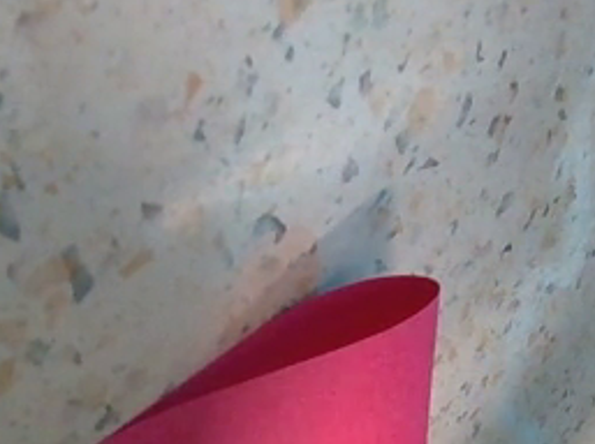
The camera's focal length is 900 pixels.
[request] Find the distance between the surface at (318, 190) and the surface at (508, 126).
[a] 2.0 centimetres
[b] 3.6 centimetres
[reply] b
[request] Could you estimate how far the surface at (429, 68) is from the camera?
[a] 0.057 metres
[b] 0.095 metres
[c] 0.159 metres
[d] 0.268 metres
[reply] b
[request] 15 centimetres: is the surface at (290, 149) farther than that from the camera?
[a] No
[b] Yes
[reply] a
